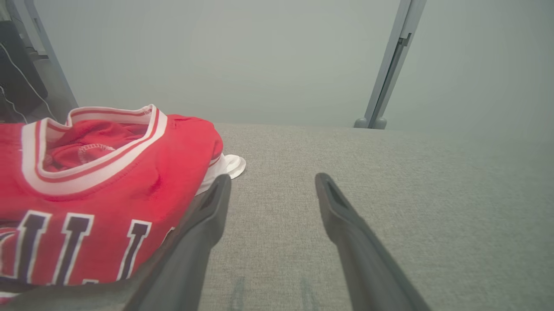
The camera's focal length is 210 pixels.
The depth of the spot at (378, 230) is 19.7 cm.
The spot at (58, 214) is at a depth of 10.8 cm.
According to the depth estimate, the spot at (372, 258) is 6.1 cm from the camera.
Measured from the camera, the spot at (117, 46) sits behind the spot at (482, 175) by 29.7 cm.
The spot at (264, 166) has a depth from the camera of 27.4 cm.
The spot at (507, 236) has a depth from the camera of 19.7 cm.
